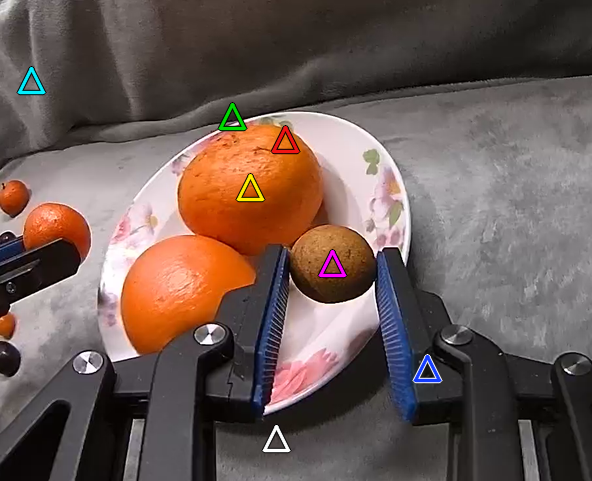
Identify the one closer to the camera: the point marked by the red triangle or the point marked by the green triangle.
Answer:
the point marked by the red triangle
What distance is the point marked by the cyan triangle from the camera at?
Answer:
33.2 cm
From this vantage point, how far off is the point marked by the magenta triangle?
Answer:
11.8 cm
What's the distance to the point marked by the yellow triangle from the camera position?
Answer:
17.7 cm
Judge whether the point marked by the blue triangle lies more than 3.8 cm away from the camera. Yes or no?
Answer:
yes
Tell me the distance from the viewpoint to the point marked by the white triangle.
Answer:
16.6 cm
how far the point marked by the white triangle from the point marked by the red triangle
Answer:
14.0 cm
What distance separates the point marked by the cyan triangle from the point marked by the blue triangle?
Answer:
43.7 cm
